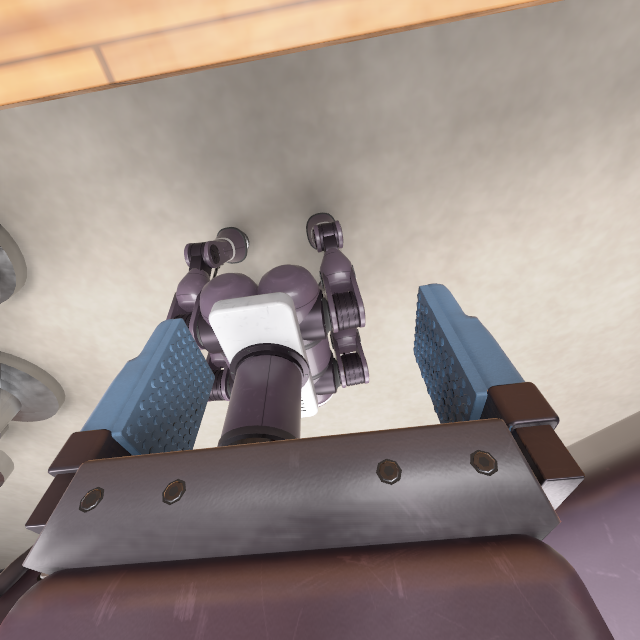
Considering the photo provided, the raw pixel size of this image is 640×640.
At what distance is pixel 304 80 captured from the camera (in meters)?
0.861

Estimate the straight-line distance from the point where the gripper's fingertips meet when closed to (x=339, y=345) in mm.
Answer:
788

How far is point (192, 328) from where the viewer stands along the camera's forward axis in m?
0.738

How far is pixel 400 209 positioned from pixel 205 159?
0.694 m

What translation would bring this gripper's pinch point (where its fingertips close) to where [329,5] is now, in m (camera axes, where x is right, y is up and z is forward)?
(0.013, 0.214, 0.066)

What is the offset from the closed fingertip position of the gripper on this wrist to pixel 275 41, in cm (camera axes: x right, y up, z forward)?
(-2.4, 20.0, 7.6)

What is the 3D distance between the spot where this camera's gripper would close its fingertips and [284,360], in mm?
571

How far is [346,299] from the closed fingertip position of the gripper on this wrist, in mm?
599

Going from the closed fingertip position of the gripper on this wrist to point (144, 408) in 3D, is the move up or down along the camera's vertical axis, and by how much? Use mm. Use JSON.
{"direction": "down", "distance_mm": 20}

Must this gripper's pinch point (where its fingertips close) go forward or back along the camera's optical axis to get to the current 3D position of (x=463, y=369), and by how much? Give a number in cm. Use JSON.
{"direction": "back", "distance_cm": 4.9}

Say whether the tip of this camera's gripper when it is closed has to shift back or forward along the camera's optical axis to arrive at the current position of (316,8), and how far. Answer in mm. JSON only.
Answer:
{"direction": "forward", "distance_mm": 67}

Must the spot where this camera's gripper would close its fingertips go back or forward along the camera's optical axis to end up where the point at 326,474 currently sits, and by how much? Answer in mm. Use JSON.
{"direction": "back", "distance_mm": 72}

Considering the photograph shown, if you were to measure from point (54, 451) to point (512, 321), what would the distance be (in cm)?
303.3

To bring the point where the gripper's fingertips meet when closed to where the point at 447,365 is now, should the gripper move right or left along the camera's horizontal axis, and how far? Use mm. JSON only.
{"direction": "right", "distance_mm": 46}

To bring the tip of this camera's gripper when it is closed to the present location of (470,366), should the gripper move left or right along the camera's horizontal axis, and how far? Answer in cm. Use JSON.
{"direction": "right", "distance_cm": 4.8}

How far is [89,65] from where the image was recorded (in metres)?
0.213

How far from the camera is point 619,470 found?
15.6cm

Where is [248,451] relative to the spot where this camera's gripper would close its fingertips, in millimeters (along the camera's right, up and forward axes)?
(-9, -21, -66)

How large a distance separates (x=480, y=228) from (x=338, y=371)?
813mm

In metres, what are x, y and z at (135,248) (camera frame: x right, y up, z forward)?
(-0.721, 0.280, 1.170)
